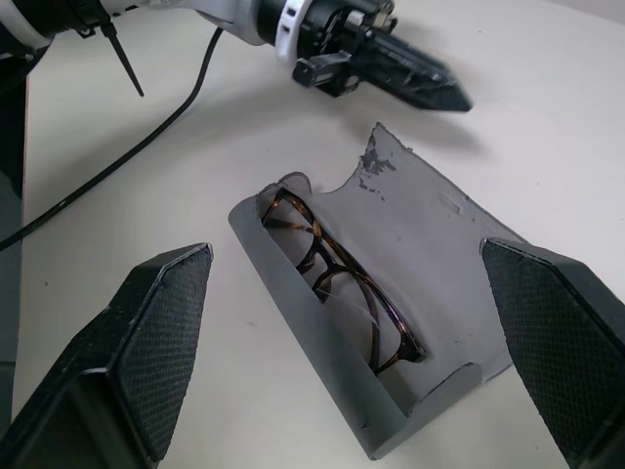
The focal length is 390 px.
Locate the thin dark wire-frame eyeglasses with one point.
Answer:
(342, 277)

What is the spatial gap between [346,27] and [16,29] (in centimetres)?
21.7

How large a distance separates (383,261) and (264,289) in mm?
72

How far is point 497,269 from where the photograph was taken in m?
0.09

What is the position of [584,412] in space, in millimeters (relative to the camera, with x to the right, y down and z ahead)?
(46, 30, 63)

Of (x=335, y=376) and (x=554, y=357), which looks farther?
(x=335, y=376)

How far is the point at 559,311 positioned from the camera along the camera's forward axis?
70 mm

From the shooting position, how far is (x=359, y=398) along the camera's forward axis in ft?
0.53

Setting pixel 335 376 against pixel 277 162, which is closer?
pixel 335 376

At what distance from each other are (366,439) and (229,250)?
0.14 meters

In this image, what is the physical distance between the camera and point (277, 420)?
0.570 ft

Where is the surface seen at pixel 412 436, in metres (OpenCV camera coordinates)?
(0.044, 0.085, 0.160)

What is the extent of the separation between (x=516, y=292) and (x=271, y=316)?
146 millimetres

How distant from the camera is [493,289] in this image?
9.6cm

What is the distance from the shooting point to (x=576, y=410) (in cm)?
6.5

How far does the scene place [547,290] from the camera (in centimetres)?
7.3

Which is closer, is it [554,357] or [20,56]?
[554,357]

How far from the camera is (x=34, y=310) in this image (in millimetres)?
235
